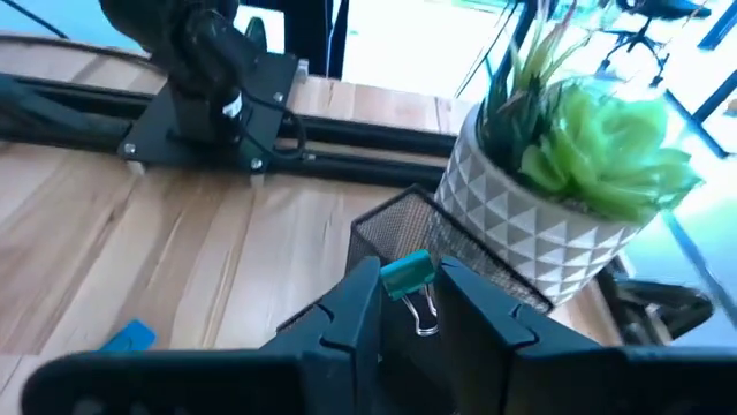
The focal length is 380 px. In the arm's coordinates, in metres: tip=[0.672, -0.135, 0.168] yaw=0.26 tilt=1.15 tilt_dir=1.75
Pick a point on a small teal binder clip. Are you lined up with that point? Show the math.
Small teal binder clip: pixel (405, 271)
Going straight down, the gripper lands at: (412, 272)
Error right in the picture ≈ -0.002 m
Error up in the picture ≈ 0.000 m
Picture right, in the arm's axes = (cos(yaw), sin(yaw)) = (cos(0.26), sin(0.26)) = (0.966, 0.257)
Picture up, in the arm's axes = (-sin(yaw), cos(yaw)) = (-0.257, 0.966)
Move = error right × picture right + error up × picture up = -0.002 × (0.966, 0.257) + 0.000 × (-0.257, 0.966) = (-0.002, -0.001) m
Target = tip + move = (0.672, -0.135) + (-0.002, -0.001) = (0.670, -0.136) m
Distance to move = √((-0.002)² + (-0.001)²) = 0.002 m
Lined up (within 0.02 m)? 0.002 < 0.02, so yes
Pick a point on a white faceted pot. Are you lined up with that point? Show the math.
White faceted pot: pixel (553, 219)
Going straight down, the gripper lands at: (412, 272)
Error right in the picture ≈ 0.093 m
Error up in the picture ≈ 0.074 m
Picture right, in the arm's axes = (cos(yaw), sin(yaw)) = (cos(0.26), sin(0.26)) = (0.966, 0.257)
Picture up, in the arm's axes = (-sin(yaw), cos(yaw)) = (-0.257, 0.966)
Move = error right × picture right + error up × picture up = 0.093 × (0.966, 0.257) + 0.074 × (-0.257, 0.966) = (0.071, 0.095) m
Target = tip + move = (0.672, -0.135) + (0.071, 0.095) = (0.743, -0.040) m
Distance to move = √(0.071² + 0.095²) = 0.119 m
Lined up (within 0.02 m)? 0.119 ≥ 0.02, so no
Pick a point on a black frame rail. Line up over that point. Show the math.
Black frame rail: pixel (357, 168)
Going straight down, the gripper lands at: (412, 272)
Error right in the picture ≈ -0.006 m
Error up in the picture ≈ 0.213 m
Picture right, in the arm's axes = (cos(yaw), sin(yaw)) = (cos(0.26), sin(0.26)) = (0.966, 0.257)
Picture up, in the arm's axes = (-sin(yaw), cos(yaw)) = (-0.257, 0.966)
Move = error right × picture right + error up × picture up = -0.006 × (0.966, 0.257) + 0.213 × (-0.257, 0.966) = (-0.061, 0.204) m
Target = tip + move = (0.672, -0.135) + (-0.061, 0.204) = (0.611, 0.069) m
Distance to move = √((-0.061)² + 0.204²) = 0.213 m
Lined up already (within 0.02 m)? 0.213 ≥ 0.02, so no
